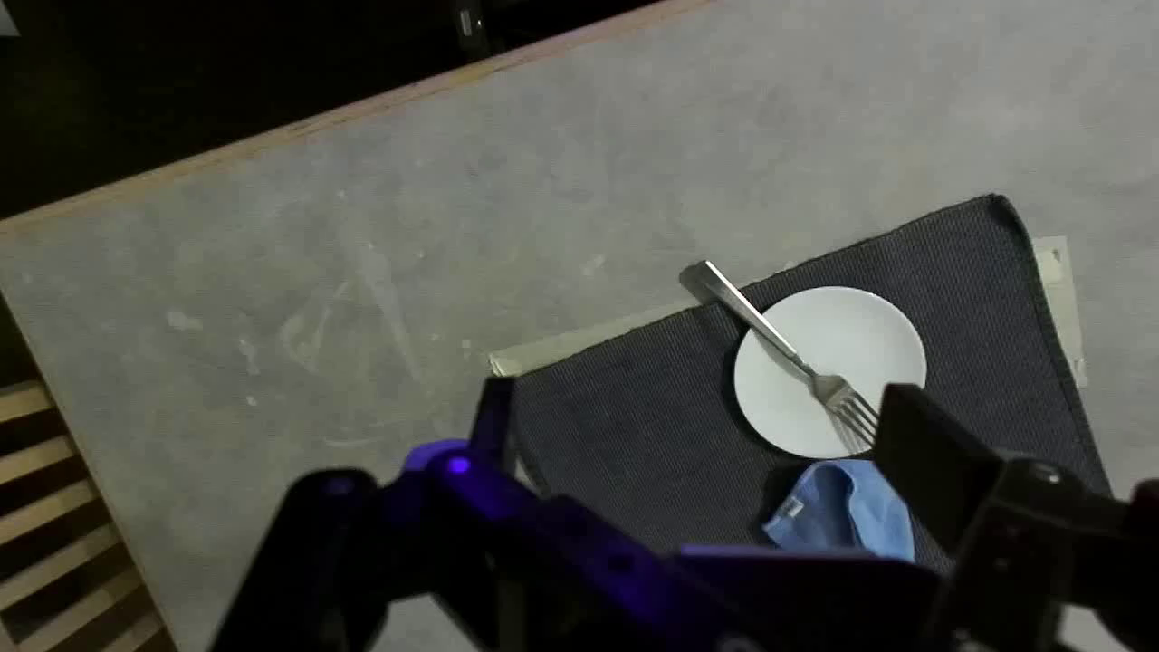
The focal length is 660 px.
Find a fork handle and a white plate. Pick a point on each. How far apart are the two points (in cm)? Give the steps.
Fork handle: pixel (713, 279), depth ≈ 51.7 cm
White plate: pixel (855, 338), depth ≈ 51.0 cm
Offset in the image plane ≈ 11.6 cm
Depth offset = 51.7 - 51.0 = 0.7 cm
Distance = √(offset in the image plane² + depth offset²) = √(11.6² + 0.7²) = 11.6 cm
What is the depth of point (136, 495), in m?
0.675
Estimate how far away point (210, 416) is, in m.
0.636
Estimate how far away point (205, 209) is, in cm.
57.7
